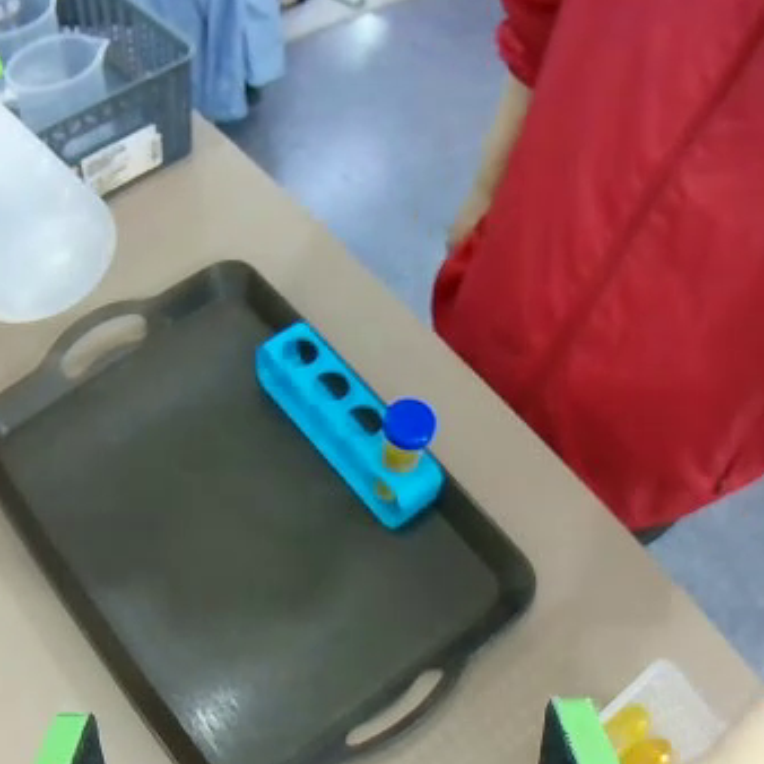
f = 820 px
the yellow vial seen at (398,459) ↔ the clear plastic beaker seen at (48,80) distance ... 54.3 cm
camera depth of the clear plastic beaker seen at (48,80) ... 73.4 cm
